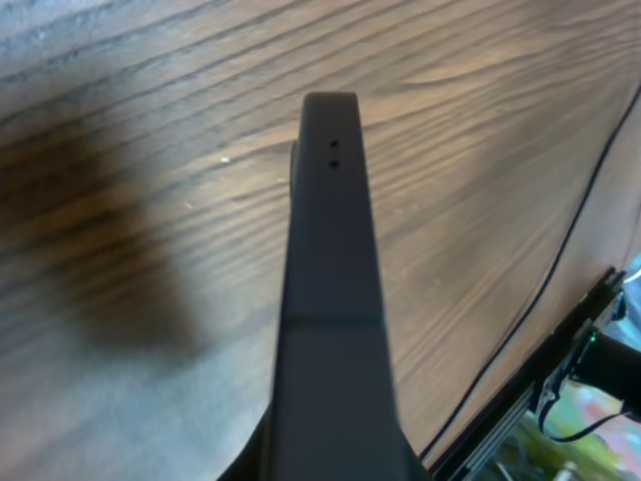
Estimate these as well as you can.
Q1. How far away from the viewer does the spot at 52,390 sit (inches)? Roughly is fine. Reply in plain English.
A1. In camera coordinates, the spot at 52,390 has a depth of 5 in.

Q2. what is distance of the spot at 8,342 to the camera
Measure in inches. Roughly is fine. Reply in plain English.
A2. The camera sees the spot at 8,342 at a depth of 5 in.

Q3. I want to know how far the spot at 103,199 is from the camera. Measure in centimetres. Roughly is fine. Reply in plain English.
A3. The distance between the lens and the spot at 103,199 is 13 cm.

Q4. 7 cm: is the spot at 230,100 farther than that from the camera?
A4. Yep

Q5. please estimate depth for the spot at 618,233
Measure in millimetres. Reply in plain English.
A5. The camera sees the spot at 618,233 at a depth of 550 mm.

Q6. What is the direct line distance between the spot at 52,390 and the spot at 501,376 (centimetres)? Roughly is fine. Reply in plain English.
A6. The 3D distance between the spot at 52,390 and the spot at 501,376 comes to 42 cm.

